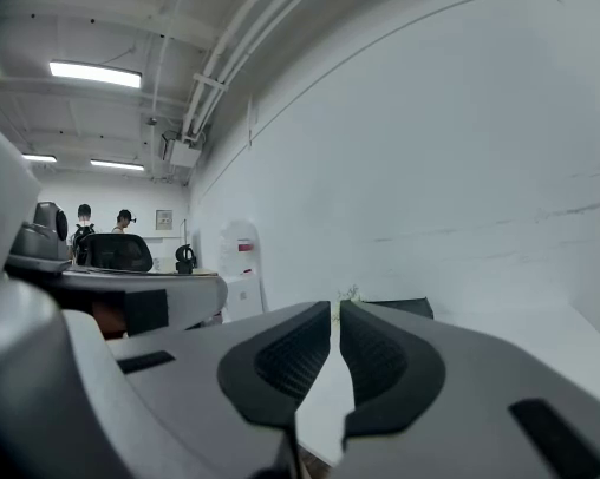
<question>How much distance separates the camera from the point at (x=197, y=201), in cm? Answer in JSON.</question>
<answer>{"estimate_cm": 342.8}</answer>
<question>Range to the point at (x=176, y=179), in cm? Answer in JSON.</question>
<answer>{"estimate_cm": 435.6}</answer>
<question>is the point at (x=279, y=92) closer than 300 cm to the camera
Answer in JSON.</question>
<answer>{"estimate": true}</answer>
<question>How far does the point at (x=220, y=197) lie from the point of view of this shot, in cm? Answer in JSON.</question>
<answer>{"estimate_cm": 222.4}</answer>
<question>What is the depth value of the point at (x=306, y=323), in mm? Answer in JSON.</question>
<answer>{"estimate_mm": 87}</answer>
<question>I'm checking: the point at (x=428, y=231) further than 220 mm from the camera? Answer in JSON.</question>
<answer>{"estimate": true}</answer>
